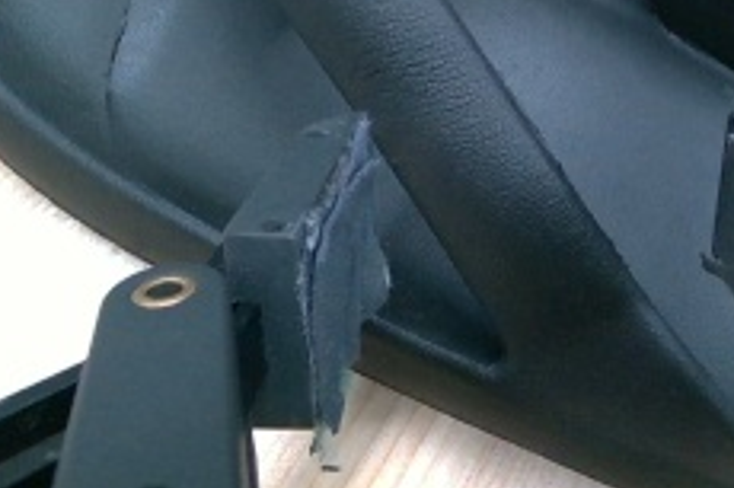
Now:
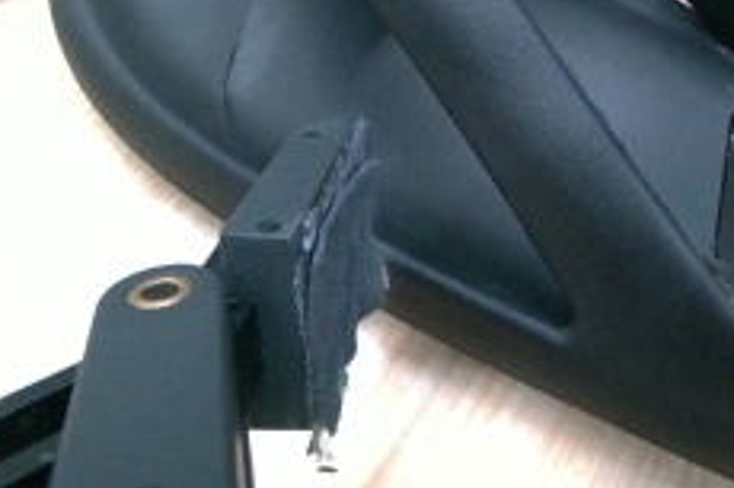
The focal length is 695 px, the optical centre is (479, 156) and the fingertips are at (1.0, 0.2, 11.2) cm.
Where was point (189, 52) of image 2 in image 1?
[64, 37]
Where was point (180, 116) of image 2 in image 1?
[50, 115]
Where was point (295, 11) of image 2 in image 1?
out of view
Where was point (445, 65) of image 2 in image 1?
[356, 70]
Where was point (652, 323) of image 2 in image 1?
[588, 358]
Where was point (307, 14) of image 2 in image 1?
out of view
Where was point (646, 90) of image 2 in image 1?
[590, 82]
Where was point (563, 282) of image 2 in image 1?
[492, 313]
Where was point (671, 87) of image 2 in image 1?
[618, 79]
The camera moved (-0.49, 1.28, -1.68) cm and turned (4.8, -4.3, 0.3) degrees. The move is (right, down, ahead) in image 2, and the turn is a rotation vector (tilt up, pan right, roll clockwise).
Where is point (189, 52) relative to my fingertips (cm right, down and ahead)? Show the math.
Match in image 1: (64, 37)
Lens distortion: small
With the camera's turn undone = (64, 37) rotated by (-4.8, 4.3, -0.3) degrees = (135, 102)
Disparity in x = 135 - 189 = -54 px
Pixels from centre = 135 - 479 = -344 px
Depth = (focal length * move right - pixels from centre * move ahead) / disparity = (695 * (-0.49) - (-344) * (-1.68)) / (-54) = (-340.55 - 577.92) / (-54) = -918.47 / (-54) = 17.0 cm
Right of the camera = (x - centre x) * depth / focal length = (189 - 479) * 17.0 / 695 = -7.1 cm
Down from the camera = (y - centre y) * depth / focal length = (52 - 156) * 17.0 / 695 = -2.5 cm
From the fingertips = (right, down, depth) - fingertips = (-7.1, -2.5, 17.0) - (1.0, 0.2, 11.2) = (-8.1, -2.7, 5.8) cm
Between the fingers? no
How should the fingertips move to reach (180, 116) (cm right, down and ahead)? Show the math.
Match in image 1: (50, 115)
Lens distortion: small
With the camera's turn undone = (50, 115) rotated by (-4.8, 4.3, -0.3) degrees = (119, 176)
Disparity in x = 119 - 180 = -61 px
Pixels from centre = 119 - 479 = -360 px
Depth = (focal length * move right - pixels from centre * move ahead) / disparity = (695 * (-0.49) - (-360) * (-1.68)) / (-61) = (-340.55 - 604.8) / (-61) = -945.35 / (-61) = 15.5 cm
Right of the camera = (x - centre x) * depth / focal length = (180 - 479) * 15.5 / 695 = -6.7 cm
Down from the camera = (y - centre y) * depth / focal length = (116 - 156) * 15.5 / 695 = -0.9 cm
From the fingertips = (right, down, depth) - fingertips = (-6.7, -0.9, 15.5) - (1.0, 0.2, 11.2) = (-7.7, -1.1, 4.3) cm
Between the fingers? no
